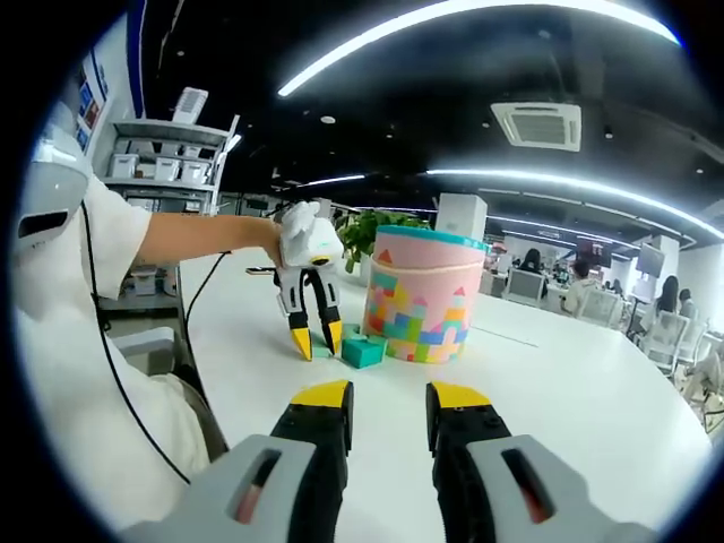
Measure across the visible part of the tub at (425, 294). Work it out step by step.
Actual size ~ 17.5 cm
Edges: (368, 286), (473, 305)
Size in pixels = sqrt((473 - 368)**2 + (305 - 286)**2) = 107 px
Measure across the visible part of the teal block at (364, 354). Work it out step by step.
Actual size ~ 6.1 cm
Edges: (342, 354), (384, 354)
Size in pixels = 384 - 342 = 42 px
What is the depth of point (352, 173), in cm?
513.5
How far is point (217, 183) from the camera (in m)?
1.698
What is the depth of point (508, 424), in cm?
20.5
